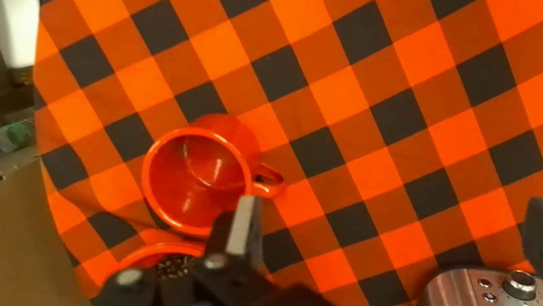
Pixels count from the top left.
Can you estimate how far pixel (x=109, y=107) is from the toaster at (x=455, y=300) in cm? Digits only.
37.4
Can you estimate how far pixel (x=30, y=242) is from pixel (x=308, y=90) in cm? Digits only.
73.2
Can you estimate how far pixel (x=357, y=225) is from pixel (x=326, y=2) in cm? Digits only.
21.3
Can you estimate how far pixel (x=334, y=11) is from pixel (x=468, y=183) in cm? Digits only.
20.0
